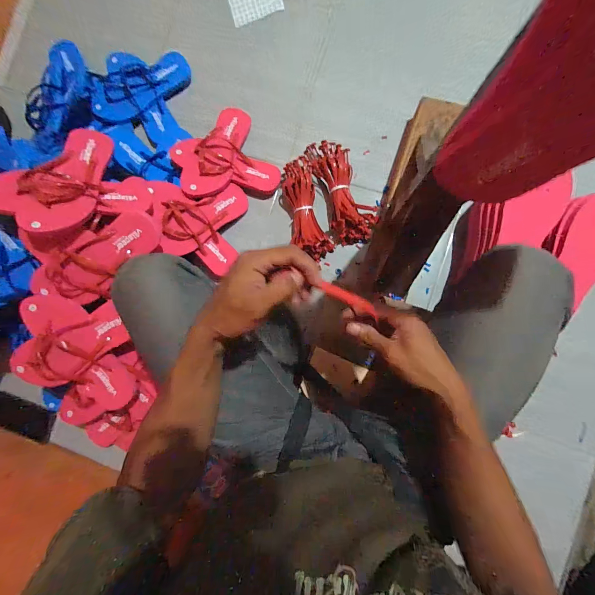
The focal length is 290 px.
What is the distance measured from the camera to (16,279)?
1.871 feet

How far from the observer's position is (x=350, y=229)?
2.048 feet

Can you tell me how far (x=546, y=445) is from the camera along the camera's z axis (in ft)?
2.03

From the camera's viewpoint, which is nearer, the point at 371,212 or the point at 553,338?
the point at 553,338

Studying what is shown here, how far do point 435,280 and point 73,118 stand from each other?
857mm

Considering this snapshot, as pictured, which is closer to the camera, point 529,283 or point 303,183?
point 529,283

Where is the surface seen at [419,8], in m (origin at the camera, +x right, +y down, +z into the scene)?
(0.227, -0.540, 0.547)

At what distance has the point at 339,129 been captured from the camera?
678 millimetres

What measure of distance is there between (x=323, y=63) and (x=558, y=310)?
64.1 cm

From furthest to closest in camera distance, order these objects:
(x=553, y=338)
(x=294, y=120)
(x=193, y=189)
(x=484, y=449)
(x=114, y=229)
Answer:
(x=294, y=120) > (x=193, y=189) > (x=114, y=229) > (x=553, y=338) > (x=484, y=449)

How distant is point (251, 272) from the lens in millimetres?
243

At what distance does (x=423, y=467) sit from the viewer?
358 millimetres

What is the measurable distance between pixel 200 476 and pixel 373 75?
0.78 meters

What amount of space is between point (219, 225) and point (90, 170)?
0.24 m

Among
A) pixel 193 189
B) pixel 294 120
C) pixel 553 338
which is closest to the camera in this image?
pixel 553 338

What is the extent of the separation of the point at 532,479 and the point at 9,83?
5.106 feet

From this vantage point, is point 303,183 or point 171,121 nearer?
point 303,183

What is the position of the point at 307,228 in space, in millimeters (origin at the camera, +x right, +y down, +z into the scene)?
(20, -143, 614)

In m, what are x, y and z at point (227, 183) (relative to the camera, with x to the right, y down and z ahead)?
(-0.154, -0.250, 0.640)

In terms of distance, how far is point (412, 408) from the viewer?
388mm

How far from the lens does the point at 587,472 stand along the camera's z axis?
572 mm

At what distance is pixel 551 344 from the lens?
1.120 ft

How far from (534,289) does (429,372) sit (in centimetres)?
18.5
